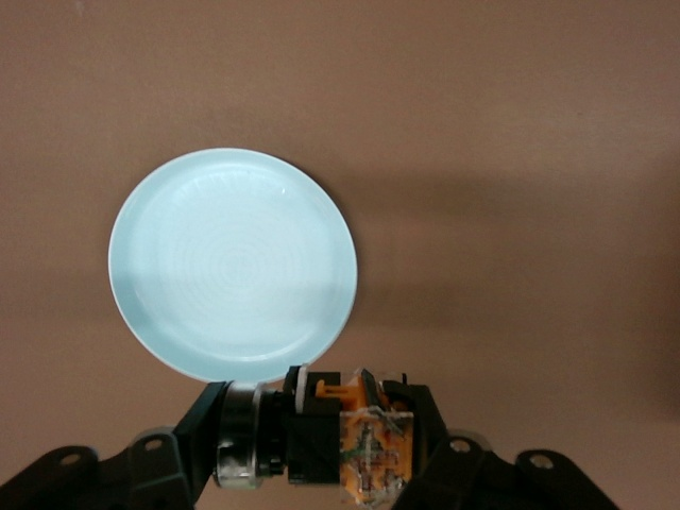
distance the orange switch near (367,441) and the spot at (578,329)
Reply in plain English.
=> Around 30.2 centimetres, point to point.
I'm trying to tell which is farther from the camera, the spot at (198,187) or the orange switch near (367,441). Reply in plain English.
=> The spot at (198,187) is the more distant one.
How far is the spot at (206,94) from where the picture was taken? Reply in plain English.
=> Looks like 29.7 centimetres.
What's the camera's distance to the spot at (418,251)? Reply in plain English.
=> It's 33.3 centimetres away.
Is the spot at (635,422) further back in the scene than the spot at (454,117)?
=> Yep.
